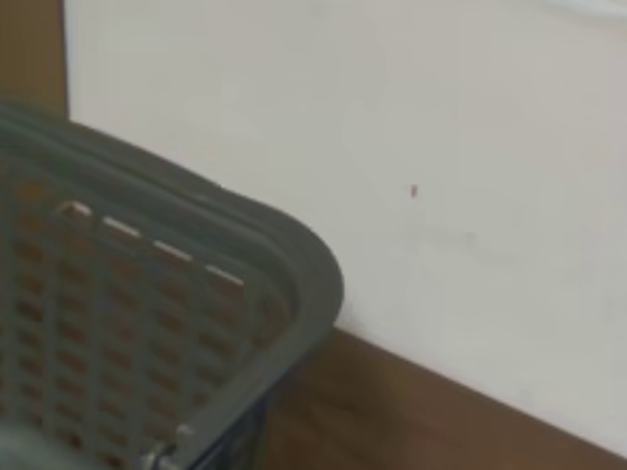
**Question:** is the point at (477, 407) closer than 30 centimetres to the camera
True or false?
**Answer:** False.

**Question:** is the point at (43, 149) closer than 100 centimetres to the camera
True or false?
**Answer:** True.

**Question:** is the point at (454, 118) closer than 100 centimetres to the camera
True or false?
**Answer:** True.

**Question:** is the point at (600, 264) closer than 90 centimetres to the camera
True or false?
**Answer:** True.

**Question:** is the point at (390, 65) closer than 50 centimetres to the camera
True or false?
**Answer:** False.

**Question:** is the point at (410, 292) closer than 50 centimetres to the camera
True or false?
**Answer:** False.

